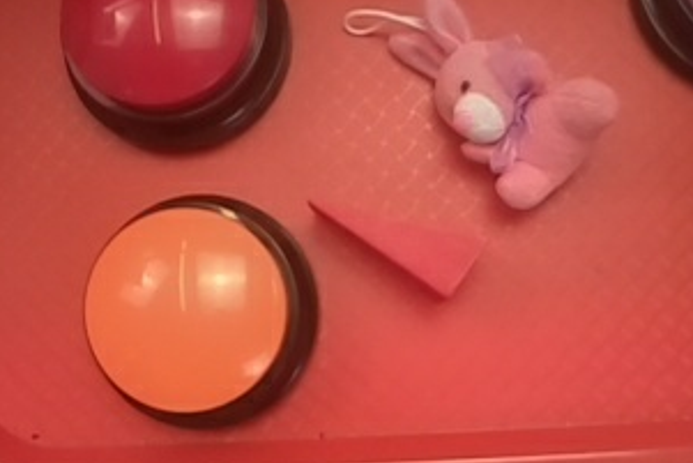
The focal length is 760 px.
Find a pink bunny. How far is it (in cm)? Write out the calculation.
Location: (526, 125)
Edge pixels: (424, 0), (577, 166)
Span in the image = sqrt((577 - 424)^2 + (166 - 0)^2) = 226 px
Physical span ≈ 8.0 cm
Distance = focal length * physical span / span in the image = 760 * 8.0 / 226 = 26.9 cm
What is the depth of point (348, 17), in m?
0.295
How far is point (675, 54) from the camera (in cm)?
28.5
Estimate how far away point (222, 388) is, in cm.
26.0
